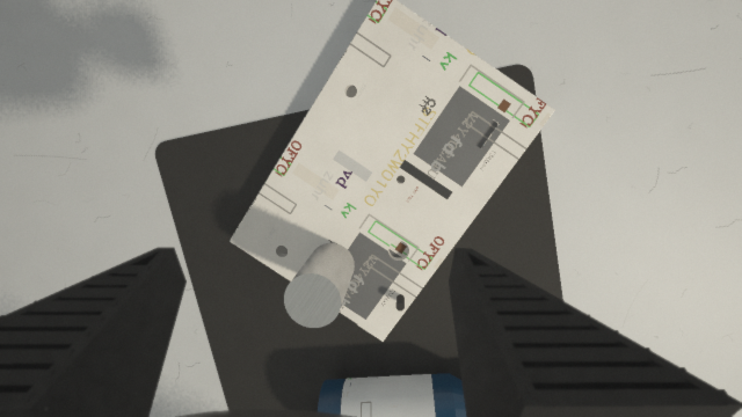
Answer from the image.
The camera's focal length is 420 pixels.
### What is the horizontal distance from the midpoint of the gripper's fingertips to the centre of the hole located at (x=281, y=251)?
7.7 centimetres

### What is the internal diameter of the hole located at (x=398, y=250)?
1.4 centimetres

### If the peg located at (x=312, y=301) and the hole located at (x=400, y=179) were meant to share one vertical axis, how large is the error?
7.3 centimetres

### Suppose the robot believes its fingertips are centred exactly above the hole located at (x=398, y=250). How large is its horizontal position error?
4.9 centimetres

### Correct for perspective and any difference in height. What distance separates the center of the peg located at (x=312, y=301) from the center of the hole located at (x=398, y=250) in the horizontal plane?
4.5 centimetres

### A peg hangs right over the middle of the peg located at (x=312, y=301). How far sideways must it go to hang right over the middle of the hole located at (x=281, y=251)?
3.4 centimetres

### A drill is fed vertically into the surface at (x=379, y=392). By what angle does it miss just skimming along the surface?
14°

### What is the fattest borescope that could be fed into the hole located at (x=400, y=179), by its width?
0.5 centimetres

